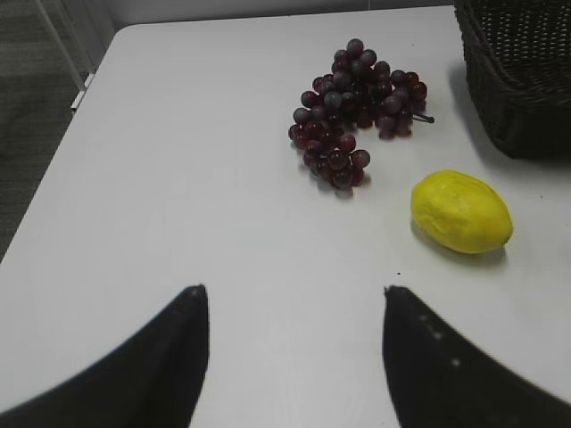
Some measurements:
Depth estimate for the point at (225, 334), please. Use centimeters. I'd say 35.3 centimeters.
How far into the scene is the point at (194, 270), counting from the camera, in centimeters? 39.1 centimeters from the camera.
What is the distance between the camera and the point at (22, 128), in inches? Somewhere near 58.6 inches.
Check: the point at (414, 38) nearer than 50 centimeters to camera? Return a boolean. false
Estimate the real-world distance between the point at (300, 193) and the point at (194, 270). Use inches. roughly 5.1 inches
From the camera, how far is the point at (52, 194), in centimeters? Somewhere near 45.0 centimeters.
